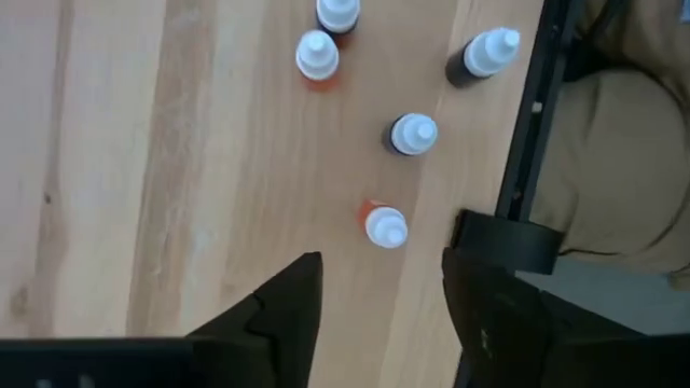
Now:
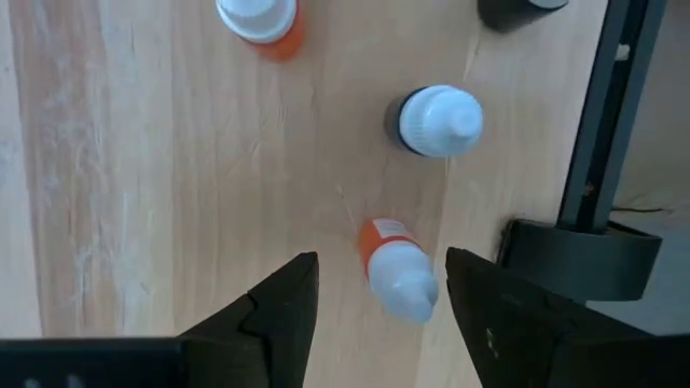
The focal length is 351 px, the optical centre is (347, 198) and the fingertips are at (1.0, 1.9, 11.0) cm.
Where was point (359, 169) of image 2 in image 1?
[363, 165]
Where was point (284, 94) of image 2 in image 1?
[321, 113]
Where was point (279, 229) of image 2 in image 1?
[307, 203]
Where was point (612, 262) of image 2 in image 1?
[531, 244]
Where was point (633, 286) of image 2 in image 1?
[546, 264]
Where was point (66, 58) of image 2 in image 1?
[188, 78]
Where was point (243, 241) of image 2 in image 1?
[281, 210]
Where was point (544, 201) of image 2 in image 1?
[486, 199]
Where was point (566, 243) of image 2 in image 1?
[501, 228]
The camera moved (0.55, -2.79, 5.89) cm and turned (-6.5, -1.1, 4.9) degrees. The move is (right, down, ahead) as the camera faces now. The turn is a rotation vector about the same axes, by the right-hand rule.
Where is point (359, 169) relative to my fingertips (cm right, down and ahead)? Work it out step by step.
In image 1: (363, 165)
Lens distortion: small
Without the rotation = (363, 165) rotated by (6.5, 1.1, -4.9) degrees = (365, 123)
Disparity in y = 123 - 169 = -46 px
Pixels from centre = 123 - 198 = -75 px
Depth = (focal length * move down - pixels from centre * move ahead) / disparity = (351 * (-2.79) - (-75) * 5.89) / (-46) = (-979.29 - (-441.75)) / (-46) = -537.54 / (-46) = 11.7 cm
Right of the camera = (x - centre x) * depth / focal length = (359 - 347) * 11.7 / 351 = 0.4 cm
Down from the camera = (y - centre y) * depth / focal length = (169 - 198) * 11.7 / 351 = -1.0 cm
Offset = (right, down, depth) - fingertips = (0.4, -1.0, 11.7) - (1.0, 1.9, 11.0) = (-0.6, -2.9, 0.7) cm
Would the fingertips close on that exact spot? no
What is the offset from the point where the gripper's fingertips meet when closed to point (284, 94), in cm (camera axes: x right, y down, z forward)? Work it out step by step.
In image 1: (321, 113)
Lens distortion: small
Without the rotation = (321, 113) rotated by (6.5, 1.1, -4.9) degrees = (318, 72)
Disparity in x = 318 - 284 = 34 px
Pixels from centre = 318 - 347 = -29 px
Depth = (focal length * move right - pixels from centre * move ahead) / disparity = (351 * 0.55 - (-29) * 5.89) / 34 = (193.05 - (-170.81)) / 34 = 363.86 / 34 = 10.7 cm
Right of the camera = (x - centre x) * depth / focal length = (284 - 347) * 10.7 / 351 = -1.9 cm
Down from the camera = (y - centre y) * depth / focal length = (94 - 198) * 10.7 / 351 = -3.2 cm
Offset = (right, down, depth) - fingertips = (-1.9, -3.2, 10.7) - (1.0, 1.9, 11.0) = (-2.9, -5.1, -0.3) cm
Would the fingertips close on that exact spot? no
